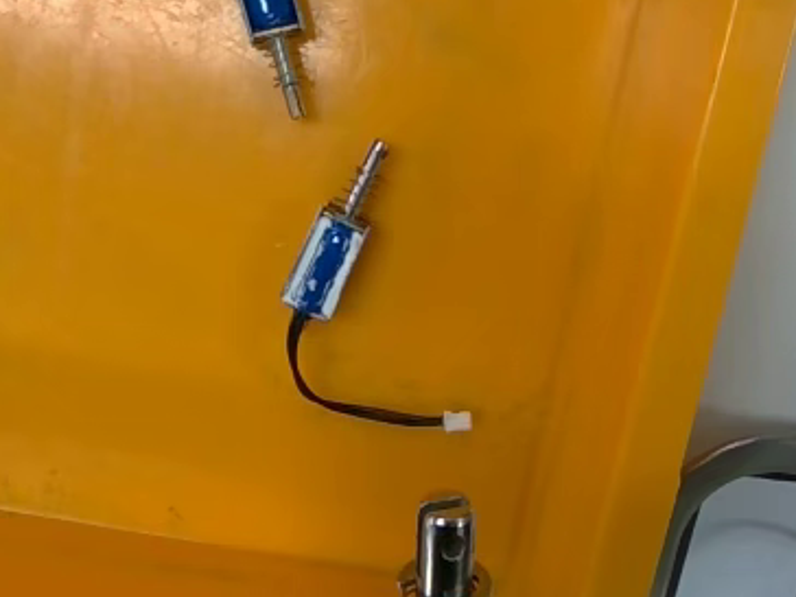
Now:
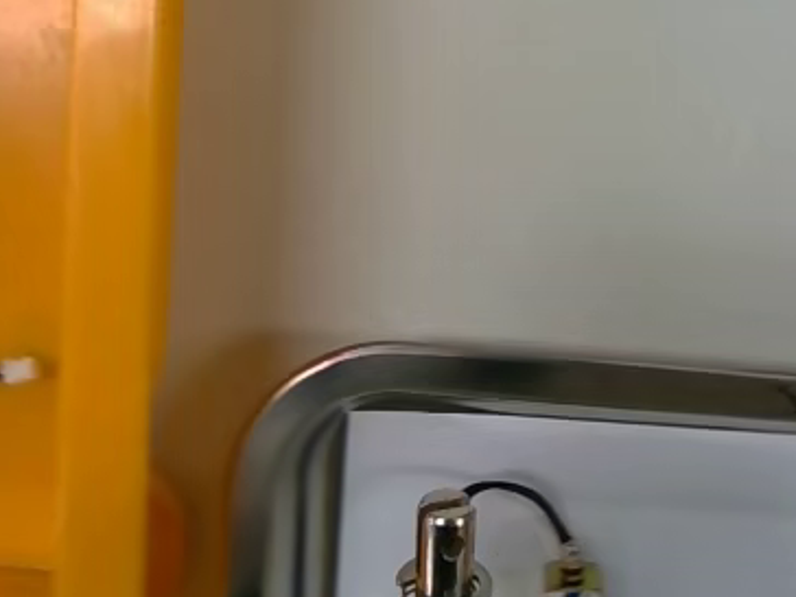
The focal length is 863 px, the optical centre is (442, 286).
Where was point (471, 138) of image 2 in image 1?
out of view
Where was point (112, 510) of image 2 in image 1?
[634, 570]
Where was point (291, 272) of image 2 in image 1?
hidden
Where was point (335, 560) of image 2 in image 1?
[676, 591]
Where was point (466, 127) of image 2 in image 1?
out of view
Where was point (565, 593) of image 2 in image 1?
out of view
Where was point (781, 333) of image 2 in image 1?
out of view
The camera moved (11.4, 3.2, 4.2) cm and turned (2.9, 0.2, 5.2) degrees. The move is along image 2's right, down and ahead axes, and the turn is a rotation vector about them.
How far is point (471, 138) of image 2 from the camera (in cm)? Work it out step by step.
In image 1: out of view, so can't triangulate
Depth by eye ≈ 22.0 cm
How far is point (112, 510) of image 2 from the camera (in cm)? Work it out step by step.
In image 1: (634, 570)
Lens distortion: small
Without the rotation = (634, 570) rotated by (-2.9, -0.2, -5.2) degrees = (662, 600)
Disparity in x = 662 − 112 = 550 px
Pixels from centre = 662 − 442 = 220 px
Depth = (focal length × move right − pixels from centre × move ahead) / disparity = (863 × 11.4 − 220 × 4.2) / 550 = (9838.2 − 924) / 550 = 8914.2 / 550 = 16.2 cm
